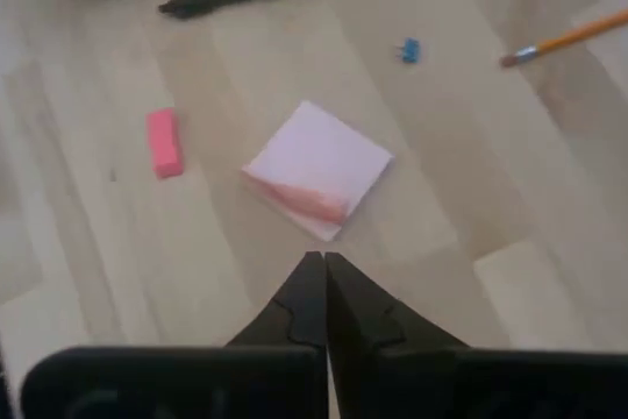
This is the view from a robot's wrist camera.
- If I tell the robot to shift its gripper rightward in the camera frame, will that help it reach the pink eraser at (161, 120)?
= no
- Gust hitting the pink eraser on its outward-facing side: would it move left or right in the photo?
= right
